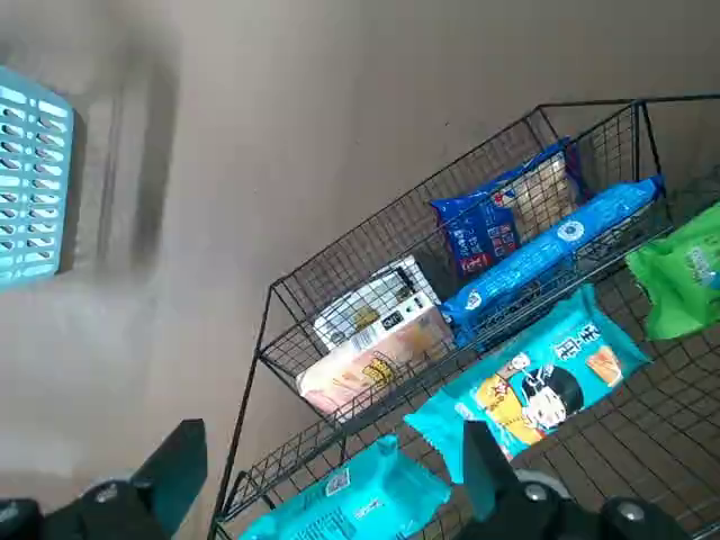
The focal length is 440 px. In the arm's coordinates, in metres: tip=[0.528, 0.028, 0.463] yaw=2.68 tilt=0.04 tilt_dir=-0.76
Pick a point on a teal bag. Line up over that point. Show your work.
Teal bag: pixel (568, 360)
Going straight down, the gripper lands at: (368, 282)
Offset right in the picture ≈ 0.112 m
Offset up in the picture ≈ 0.001 m
Picture right, in the arm's axes = (cos(yaw), sin(yaw)) = (cos(2.68), sin(2.68)) = (-0.895, 0.445)
Picture up, in the arm's axes = (-sin(yaw), cos(yaw)) = (-0.445, -0.895)
Move = offset right · picture right + offset up · picture up = 0.112 · (-0.895, 0.445) + 0.001 · (-0.445, -0.895) = (-0.101, 0.049) m
Goal = tip + move = (0.528, 0.028) + (-0.101, 0.049) = (0.427, 0.077) m
Distance to move = √((-0.101)² + 0.049²) = 0.112 m
Lined up before the move (within 0.02 m)? 0.112 ≥ 0.02, so no
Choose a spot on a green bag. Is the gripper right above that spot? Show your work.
Green bag: pixel (676, 267)
Going straight down, the gripper lands at: (368, 282)
Offset right in the picture ≈ 0.161 m
Offset up in the picture ≈ 0.049 m
Picture right, in the arm's axes = (cos(yaw), sin(yaw)) = (cos(2.68), sin(2.68)) = (-0.895, 0.445)
Picture up, in the arm's axes = (-sin(yaw), cos(yaw)) = (-0.445, -0.895)
Move = offset right · picture right + offset up · picture up = 0.161 · (-0.895, 0.445) + 0.049 · (-0.445, -0.895) = (-0.166, 0.028) m
Goal = tip + move = (0.528, 0.028) + (-0.166, 0.028) = (0.362, 0.056) m
Distance to move = √((-0.166)² + 0.028²) = 0.168 m
Lined up (within 0.02 m)? 0.168 ≥ 0.02, so no
